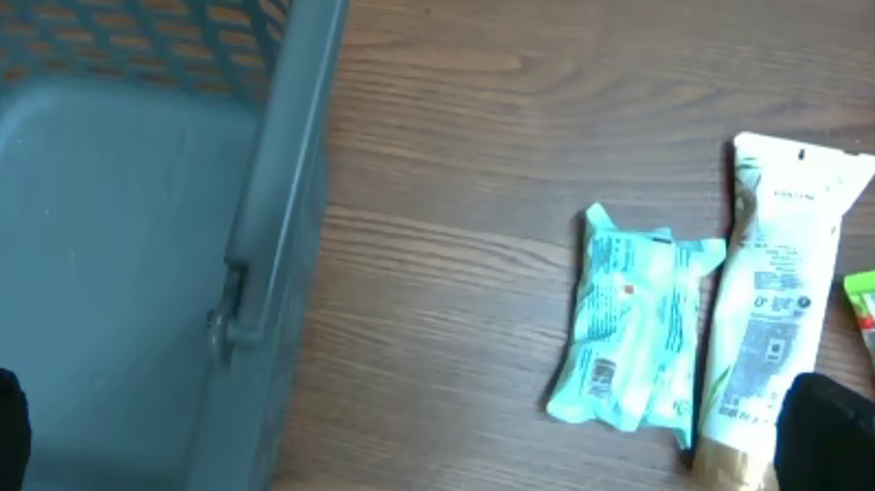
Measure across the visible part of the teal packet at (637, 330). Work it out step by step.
Real size ~ 11.4 cm
Endpoints: (618, 428), (658, 230)
Apparent size = sqrt((658 - 618)**2 + (428 - 230)**2) = 202 px
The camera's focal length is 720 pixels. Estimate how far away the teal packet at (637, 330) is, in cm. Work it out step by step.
Depth = focal length * real size / apparent size = 720 * 11.4 / 202 = 40.6 cm
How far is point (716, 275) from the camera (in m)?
0.421
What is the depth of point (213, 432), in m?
0.192
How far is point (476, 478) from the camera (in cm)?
41.8
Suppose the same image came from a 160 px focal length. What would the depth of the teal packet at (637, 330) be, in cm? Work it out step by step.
Depth = focal length * real size / apparent size = 160 * 11.4 / 202 = 9.0 cm
